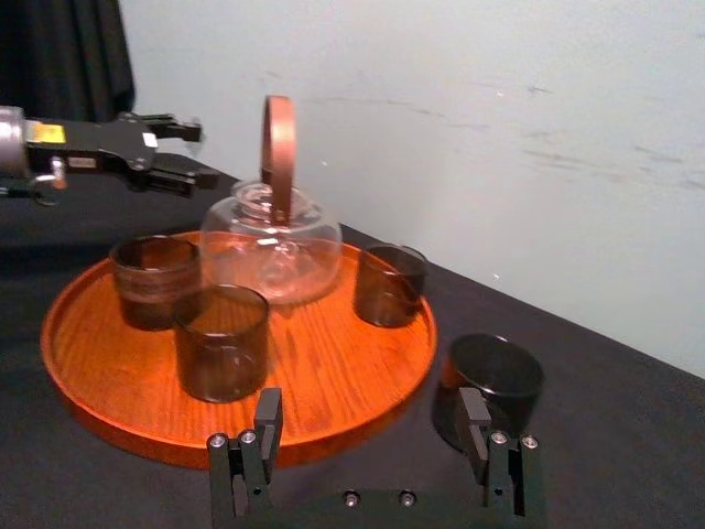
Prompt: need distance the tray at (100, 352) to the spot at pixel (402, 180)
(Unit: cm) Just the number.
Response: 40.0

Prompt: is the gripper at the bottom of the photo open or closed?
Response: it's open

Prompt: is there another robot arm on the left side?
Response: yes, there is

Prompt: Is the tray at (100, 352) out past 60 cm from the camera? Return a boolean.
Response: false

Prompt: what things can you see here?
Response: a round orange wooden tray, a clear glass pot with a copper-coloured handle, four dark see-through cups, a second robot arm, a black tabletop and a pale wall.

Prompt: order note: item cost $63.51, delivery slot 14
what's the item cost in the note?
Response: $63.51

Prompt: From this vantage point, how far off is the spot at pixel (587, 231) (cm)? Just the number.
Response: 44.8

